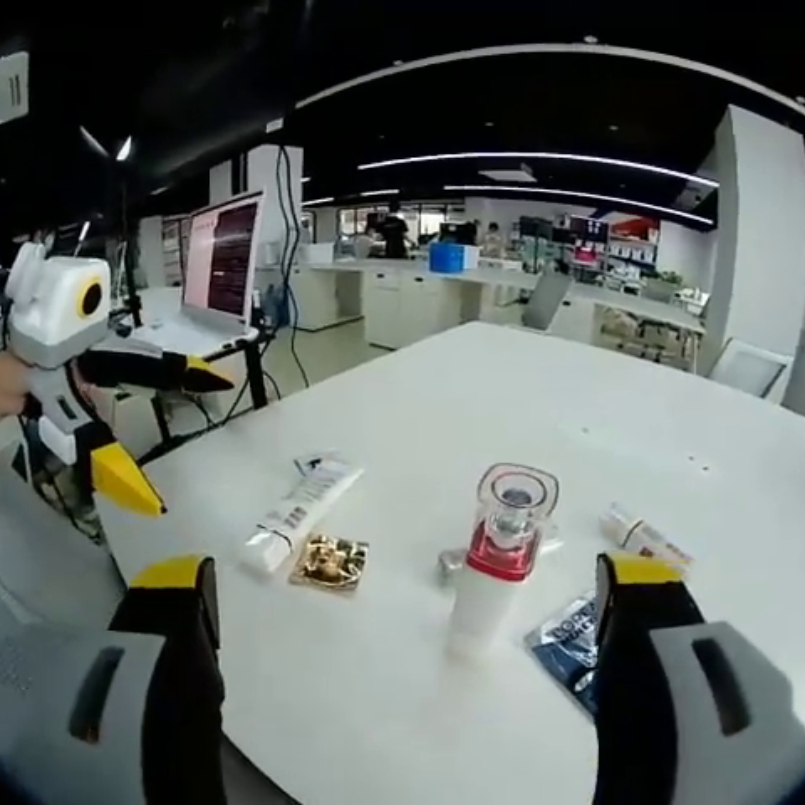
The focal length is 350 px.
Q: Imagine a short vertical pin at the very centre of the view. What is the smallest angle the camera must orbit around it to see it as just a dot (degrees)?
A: 64 degrees.
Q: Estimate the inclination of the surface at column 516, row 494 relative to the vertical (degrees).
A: 77 degrees.
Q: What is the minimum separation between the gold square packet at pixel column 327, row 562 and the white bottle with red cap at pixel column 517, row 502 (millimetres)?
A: 97 millimetres.
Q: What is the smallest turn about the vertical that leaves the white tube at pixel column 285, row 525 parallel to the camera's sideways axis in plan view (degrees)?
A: 69 degrees.
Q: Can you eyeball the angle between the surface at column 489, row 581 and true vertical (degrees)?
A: 4 degrees.
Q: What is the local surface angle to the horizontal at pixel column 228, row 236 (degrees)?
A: 79 degrees.
